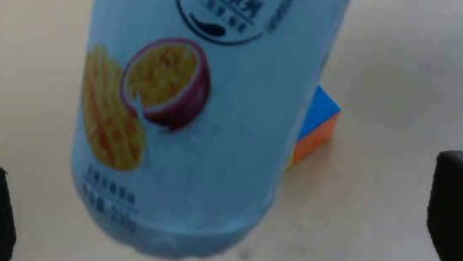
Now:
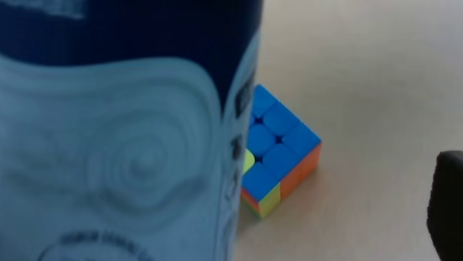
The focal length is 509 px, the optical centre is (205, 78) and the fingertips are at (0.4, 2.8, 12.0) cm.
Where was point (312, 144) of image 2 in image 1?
[331, 113]
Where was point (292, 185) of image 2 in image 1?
[305, 152]
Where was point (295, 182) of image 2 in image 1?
[308, 149]
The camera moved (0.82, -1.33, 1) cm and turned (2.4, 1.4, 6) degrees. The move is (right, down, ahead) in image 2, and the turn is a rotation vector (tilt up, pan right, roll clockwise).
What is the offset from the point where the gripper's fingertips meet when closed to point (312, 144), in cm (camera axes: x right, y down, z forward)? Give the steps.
Same point in image 1: (331, 113)
Lens distortion: small
With the camera's turn undone = (331, 113) rotated by (-2.4, -1.4, -6) degrees = (322, 121)
Disparity in y = 121 - 144 = -23 px
Pixels from centre = 121 - 78 = 43 px
Depth = (focal length * move down - pixels from centre * move ahead) / disparity = (509 * (-1.33) - 43 * 1) / (-23) = (-676.97 - 43) / (-23) = -719.97 / (-23) = 31.3 cm
Right of the camera = (x - centre x) * depth / focal length = (312 - 205) * 31.3 / 509 = 6.6 cm
Down from the camera = (y - centre y) * depth / focal length = (144 - 78) * 31.3 / 509 = 4.1 cm
From the fingertips = (right, down, depth) - fingertips = (6.6, 4.1, 31.3) - (0.4, 2.8, 12.0) = (6.2, 1.3, 19.3) cm
Would the fingertips close on that exact spot? no
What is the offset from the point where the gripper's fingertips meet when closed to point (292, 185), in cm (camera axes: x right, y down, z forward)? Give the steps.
Same point in image 1: (305, 152)
Lens distortion: small
With the camera's turn undone = (305, 152) rotated by (-2.4, -1.4, -6) degrees = (301, 163)
Disparity in y = 163 - 185 = -22 px
Pixels from centre = 163 - 78 = 85 px
Depth = (focal length * move down - pixels from centre * move ahead) / disparity = (509 * (-1.33) - 85 * 1) / (-22) = (-676.97 - 85) / (-22) = -761.97 / (-22) = 34.6 cm
Right of the camera = (x - centre x) * depth / focal length = (292 - 205) * 34.6 / 509 = 5.9 cm
Down from the camera = (y - centre y) * depth / focal length = (185 - 78) * 34.6 / 509 = 7.3 cm
From the fingertips = (right, down, depth) - fingertips = (5.9, 7.3, 34.6) - (0.4, 2.8, 12.0) = (5.5, 4.5, 22.6) cm
Would the fingertips close on that exact spot? no
